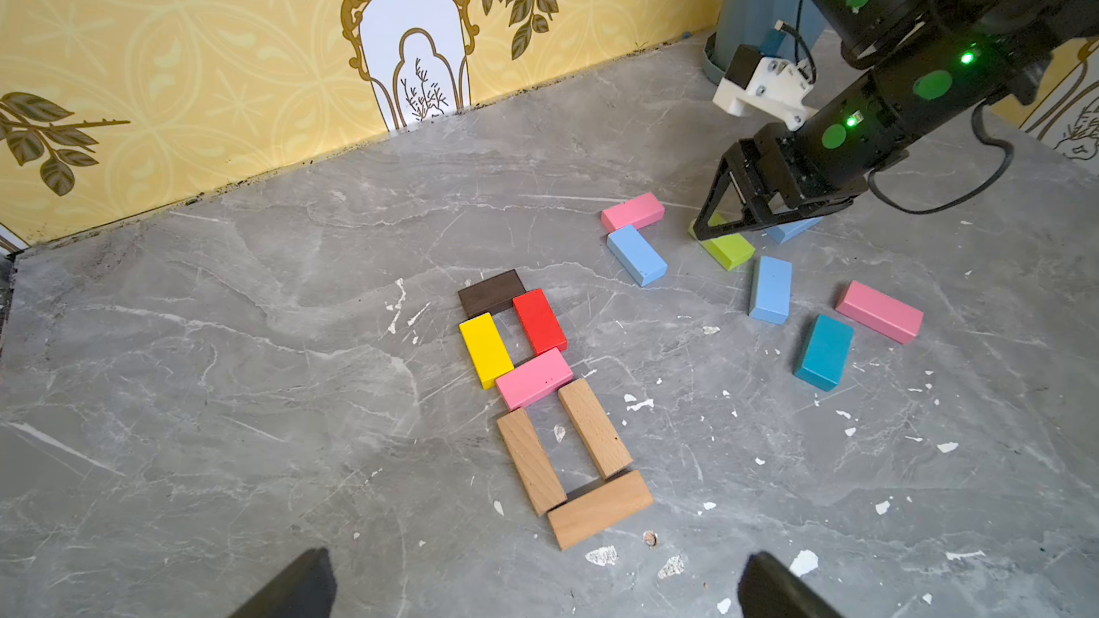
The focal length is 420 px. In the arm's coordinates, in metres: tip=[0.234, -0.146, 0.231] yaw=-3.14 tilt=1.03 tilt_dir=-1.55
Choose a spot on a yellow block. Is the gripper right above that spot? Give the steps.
Yellow block: pixel (489, 355)
Where the gripper would land: (537, 601)
Gap right in the image ~ -0.040 m
Gap up in the image ~ 0.170 m
Image right, in the arm's axes = (cos(yaw), sin(yaw)) = (cos(-3.14), sin(-3.14)) = (-1.000, -0.002)
Image up, in the arm's axes = (-sin(yaw), cos(yaw)) = (0.002, -1.000)
Move = gap right * image right + gap up * image up = -0.040 * (-1.000, -0.002) + 0.170 * (0.002, -1.000) = (0.040, -0.170) m
Goal = tip + move = (0.234, -0.146) + (0.040, -0.170) = (0.274, -0.316) m
Length of the move = sqrt(0.040**2 + (-0.170)**2) = 0.175 m
Lined up (within 0.02 m)? 0.175 >= 0.02, so no
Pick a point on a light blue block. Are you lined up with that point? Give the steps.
Light blue block: pixel (631, 248)
Where the gripper would land: (537, 601)
Gap right in the image ~ 0.095 m
Gap up in the image ~ 0.279 m
Image right, in the arm's axes = (cos(yaw), sin(yaw)) = (cos(-3.14), sin(-3.14)) = (-1.000, -0.002)
Image up, in the arm's axes = (-sin(yaw), cos(yaw)) = (0.002, -1.000)
Move = gap right * image right + gap up * image up = 0.095 * (-1.000, -0.002) + 0.279 * (0.002, -1.000) = (-0.094, -0.279) m
Goal = tip + move = (0.234, -0.146) + (-0.094, -0.279) = (0.140, -0.425) m
Length of the move = sqrt((-0.094)**2 + (-0.279)**2) = 0.294 m
Lined up (within 0.02 m)? 0.294 >= 0.02, so no
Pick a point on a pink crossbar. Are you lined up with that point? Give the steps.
Pink crossbar: pixel (864, 305)
Where the gripper would land: (537, 601)
Gap right in the image ~ 0.289 m
Gap up in the image ~ 0.209 m
Image right, in the arm's axes = (cos(yaw), sin(yaw)) = (cos(-3.14), sin(-3.14)) = (-1.000, -0.002)
Image up, in the arm's axes = (-sin(yaw), cos(yaw)) = (0.002, -1.000)
Move = gap right * image right + gap up * image up = 0.289 * (-1.000, -0.002) + 0.209 * (0.002, -1.000) = (-0.289, -0.210) m
Goal = tip + move = (0.234, -0.146) + (-0.289, -0.210) = (-0.055, -0.356) m
Length of the move = sqrt((-0.289)**2 + (-0.210)**2) = 0.357 m
Lined up (within 0.02 m)? 0.357 >= 0.02, so no
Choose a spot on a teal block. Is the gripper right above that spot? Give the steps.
Teal block: pixel (827, 347)
Where the gripper would land: (537, 601)
Gap right in the image ~ 0.244 m
Gap up in the image ~ 0.171 m
Image right, in the arm's axes = (cos(yaw), sin(yaw)) = (cos(-3.14), sin(-3.14)) = (-1.000, -0.002)
Image up, in the arm's axes = (-sin(yaw), cos(yaw)) = (0.002, -1.000)
Move = gap right * image right + gap up * image up = 0.244 * (-1.000, -0.002) + 0.171 * (0.002, -1.000) = (-0.244, -0.171) m
Goal = tip + move = (0.234, -0.146) + (-0.244, -0.171) = (-0.010, -0.317) m
Length of the move = sqrt((-0.244)**2 + (-0.171)**2) = 0.298 m
Lined up (within 0.02 m)? 0.298 >= 0.02, so no
